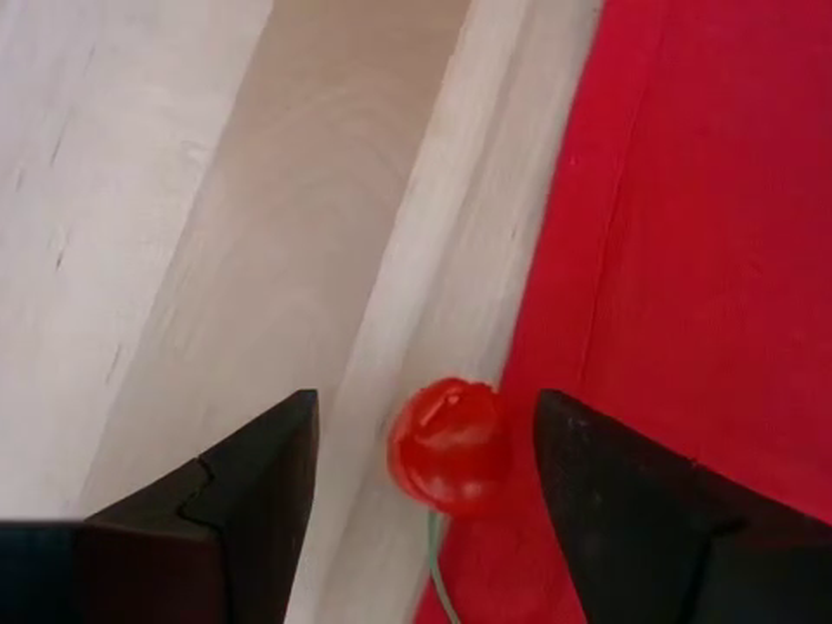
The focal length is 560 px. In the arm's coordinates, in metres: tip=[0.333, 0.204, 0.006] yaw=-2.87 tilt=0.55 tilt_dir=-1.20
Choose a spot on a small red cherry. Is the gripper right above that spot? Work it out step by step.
Small red cherry: at (448, 444)
Where the gripper would land: (431, 416)
Offset right in the image ≈ 0.003 m
Offset up in the image ≈ -0.005 m
Image right, in the arm's axes = (cos(yaw), sin(yaw)) = (cos(-2.87), sin(-2.87)) = (-0.963, -0.268)
Image up, in the arm's axes = (-sin(yaw), cos(yaw)) = (0.268, -0.963)
Move = offset right × image right + offset up × image up = 0.003 × (-0.963, -0.268) + (-0.005) × (0.268, -0.963) = (-0.004, 0.004) m
New position = tip + move = (0.333, 0.204) + (-0.004, 0.004) = (0.329, 0.208) m
Distance to move = √((-0.004)² + 0.004²) = 0.006 m
Lined up (within 0.02 m)? 0.006 < 0.02, so yes
